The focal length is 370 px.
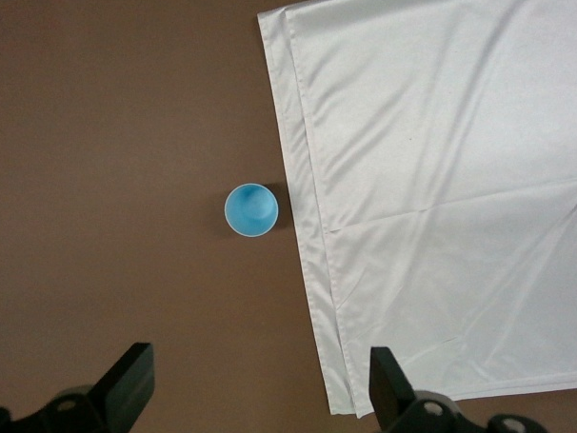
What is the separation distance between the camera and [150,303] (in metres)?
0.635

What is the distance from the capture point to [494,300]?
0.616 metres

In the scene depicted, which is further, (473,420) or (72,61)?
(473,420)

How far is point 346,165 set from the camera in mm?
591

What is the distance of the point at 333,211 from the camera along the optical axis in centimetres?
60.2

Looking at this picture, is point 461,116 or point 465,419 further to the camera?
point 461,116

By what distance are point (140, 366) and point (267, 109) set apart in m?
0.500

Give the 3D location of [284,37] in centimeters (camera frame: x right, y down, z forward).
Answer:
(-0.7, -27.1, 56.3)

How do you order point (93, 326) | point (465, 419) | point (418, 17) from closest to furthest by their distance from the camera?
point (465, 419), point (418, 17), point (93, 326)

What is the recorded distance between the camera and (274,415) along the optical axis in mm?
663

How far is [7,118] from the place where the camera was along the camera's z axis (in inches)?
23.39

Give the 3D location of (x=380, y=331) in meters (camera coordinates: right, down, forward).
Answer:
(0.158, 0.198, 0.630)

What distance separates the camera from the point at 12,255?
62.8 cm

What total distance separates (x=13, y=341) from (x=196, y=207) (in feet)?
1.383

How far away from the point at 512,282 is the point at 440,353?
171 mm

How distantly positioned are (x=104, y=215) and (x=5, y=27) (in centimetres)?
32.3

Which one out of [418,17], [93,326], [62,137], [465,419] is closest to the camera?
[465,419]

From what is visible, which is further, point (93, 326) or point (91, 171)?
point (93, 326)

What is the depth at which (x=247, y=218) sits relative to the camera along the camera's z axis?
58.0 centimetres

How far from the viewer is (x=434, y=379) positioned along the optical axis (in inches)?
25.18

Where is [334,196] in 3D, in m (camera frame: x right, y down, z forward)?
(0.074, -0.032, 0.599)

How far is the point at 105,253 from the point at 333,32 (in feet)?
1.690

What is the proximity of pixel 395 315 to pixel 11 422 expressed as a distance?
594 mm
